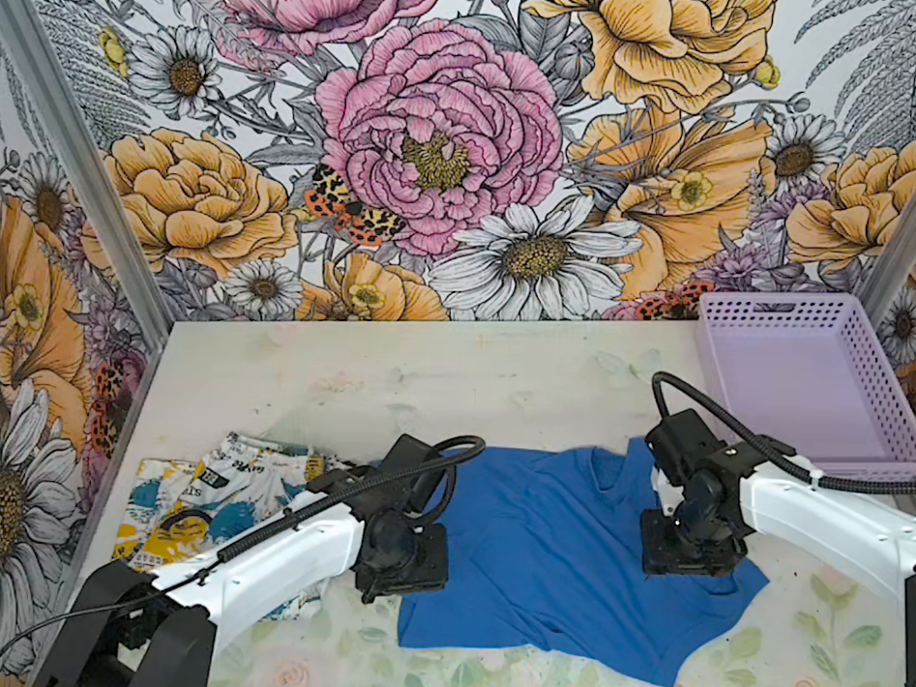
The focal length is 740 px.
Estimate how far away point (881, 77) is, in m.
0.95
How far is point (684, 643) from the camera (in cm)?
89.3
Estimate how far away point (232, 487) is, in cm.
100.4
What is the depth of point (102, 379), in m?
1.10
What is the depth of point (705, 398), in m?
0.68
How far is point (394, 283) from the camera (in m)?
1.21
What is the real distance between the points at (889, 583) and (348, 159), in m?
0.84
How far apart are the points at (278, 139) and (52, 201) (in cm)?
30.6
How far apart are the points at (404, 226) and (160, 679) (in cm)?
81.3
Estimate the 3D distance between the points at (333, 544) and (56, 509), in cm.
59.0
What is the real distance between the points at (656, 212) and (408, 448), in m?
0.60
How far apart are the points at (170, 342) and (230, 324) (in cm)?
10.0
